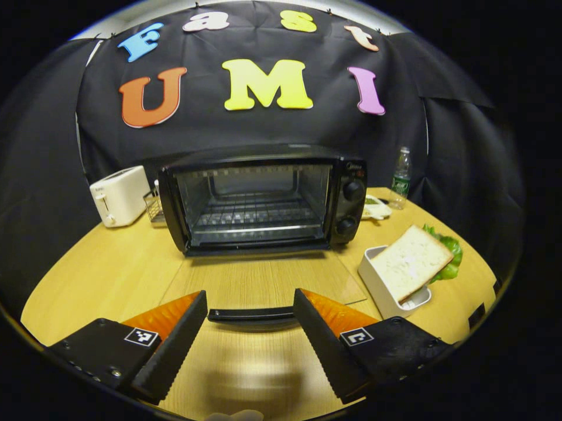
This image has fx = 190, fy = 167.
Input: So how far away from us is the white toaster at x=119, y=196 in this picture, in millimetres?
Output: 336 millimetres
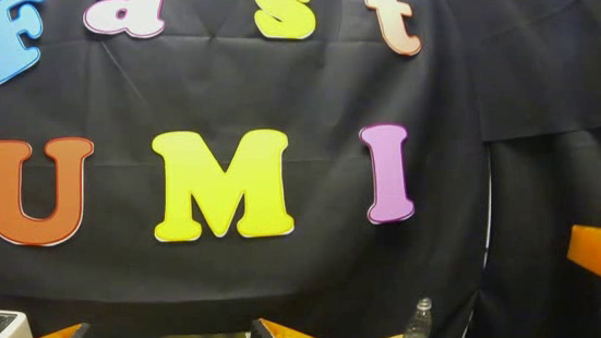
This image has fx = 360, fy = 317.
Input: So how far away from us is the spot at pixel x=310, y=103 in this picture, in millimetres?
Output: 865 millimetres
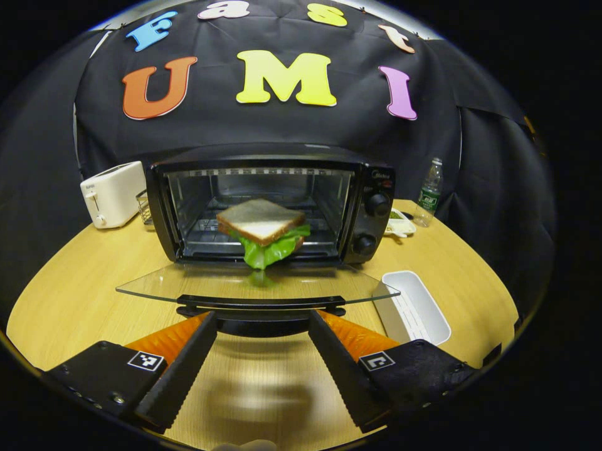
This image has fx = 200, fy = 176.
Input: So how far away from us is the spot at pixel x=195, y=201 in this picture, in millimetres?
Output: 303 millimetres
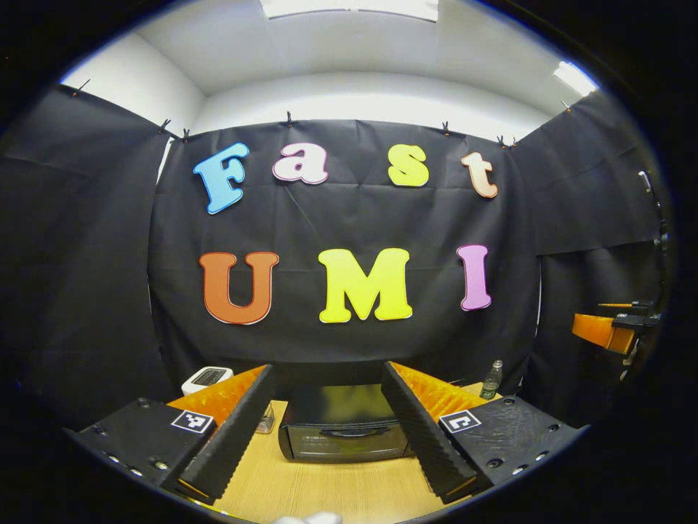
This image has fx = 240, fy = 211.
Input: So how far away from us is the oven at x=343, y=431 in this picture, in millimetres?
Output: 309 millimetres
